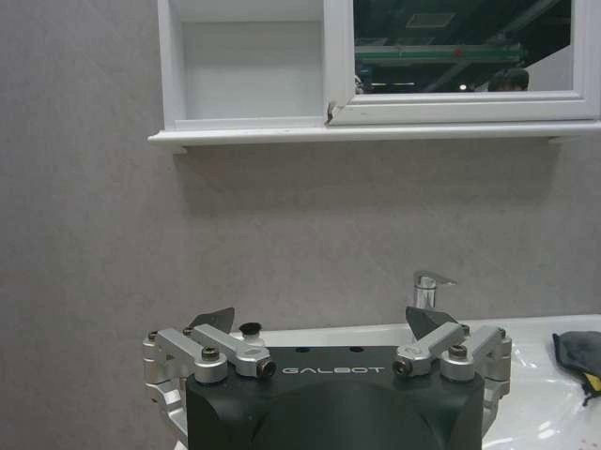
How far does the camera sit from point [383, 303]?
Around 73.2cm
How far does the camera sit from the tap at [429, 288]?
Around 65.3cm
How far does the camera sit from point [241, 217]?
Around 70.3cm
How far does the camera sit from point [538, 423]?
Around 61.8cm
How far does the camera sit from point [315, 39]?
Around 68.7cm
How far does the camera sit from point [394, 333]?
Around 71.2cm
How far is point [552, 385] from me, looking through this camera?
Around 64.4cm
